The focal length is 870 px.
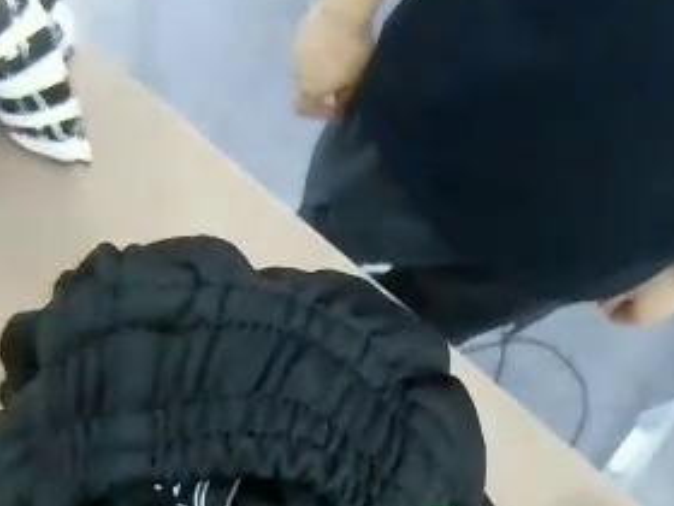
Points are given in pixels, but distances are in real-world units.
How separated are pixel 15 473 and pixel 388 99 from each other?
25.23 inches

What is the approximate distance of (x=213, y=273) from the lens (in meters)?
0.148

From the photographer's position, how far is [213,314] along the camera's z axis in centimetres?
14.1

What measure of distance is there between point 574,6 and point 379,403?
0.468 meters

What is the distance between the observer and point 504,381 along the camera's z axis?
163.3cm

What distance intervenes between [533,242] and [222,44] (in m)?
1.095

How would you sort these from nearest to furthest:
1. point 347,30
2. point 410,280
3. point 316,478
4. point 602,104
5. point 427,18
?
point 316,478 → point 602,104 → point 427,18 → point 347,30 → point 410,280

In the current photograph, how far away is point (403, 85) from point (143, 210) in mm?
244

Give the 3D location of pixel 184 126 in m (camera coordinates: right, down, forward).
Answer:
(-0.113, -0.094, 0.639)

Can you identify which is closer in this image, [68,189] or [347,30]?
[68,189]

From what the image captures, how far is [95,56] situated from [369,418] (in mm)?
567

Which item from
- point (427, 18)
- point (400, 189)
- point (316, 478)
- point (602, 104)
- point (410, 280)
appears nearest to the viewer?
point (316, 478)

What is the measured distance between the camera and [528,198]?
0.690 metres

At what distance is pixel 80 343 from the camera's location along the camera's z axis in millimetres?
139

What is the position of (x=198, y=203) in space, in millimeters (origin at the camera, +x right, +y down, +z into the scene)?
(-99, -36, 624)

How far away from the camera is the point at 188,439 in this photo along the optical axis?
12.5 cm

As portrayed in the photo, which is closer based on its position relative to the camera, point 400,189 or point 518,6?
point 518,6

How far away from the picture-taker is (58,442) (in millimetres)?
129

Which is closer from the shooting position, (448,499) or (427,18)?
(448,499)

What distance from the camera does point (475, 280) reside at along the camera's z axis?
841 mm

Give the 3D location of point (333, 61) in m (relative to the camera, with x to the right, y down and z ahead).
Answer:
(-0.005, -0.169, 0.763)

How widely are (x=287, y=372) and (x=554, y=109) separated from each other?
20.21 inches

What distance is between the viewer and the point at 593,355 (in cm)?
171.6
